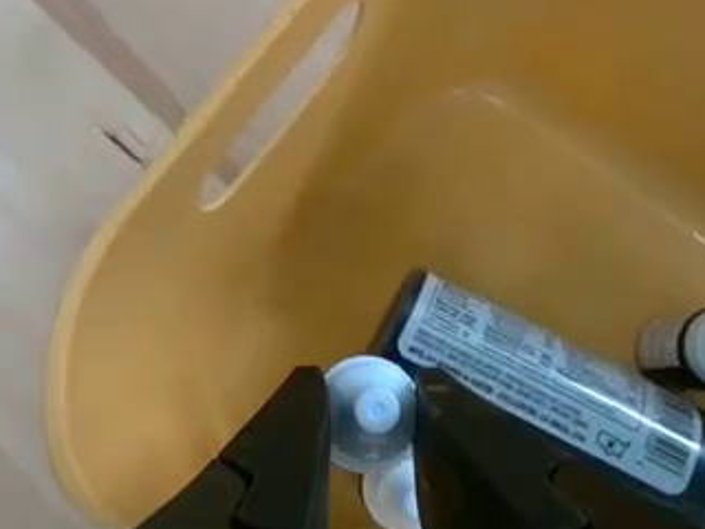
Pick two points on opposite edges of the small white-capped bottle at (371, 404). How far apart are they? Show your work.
Physical size ≈ 1.6 cm
Endpoints: (371, 355), (371, 470)
Apparent size = 470 − 355 = 115 px
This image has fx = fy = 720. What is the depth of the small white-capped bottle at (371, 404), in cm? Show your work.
Depth = focal length × physical size / apparent size = 720 × 1.6 / 115 = 10.0 cm
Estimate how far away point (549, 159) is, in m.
0.19
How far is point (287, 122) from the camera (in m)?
0.14
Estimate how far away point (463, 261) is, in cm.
18.4
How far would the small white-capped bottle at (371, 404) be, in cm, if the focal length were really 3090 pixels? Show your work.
Depth = focal length × physical size / apparent size = 3090 × 1.6 / 115 = 43.0 cm
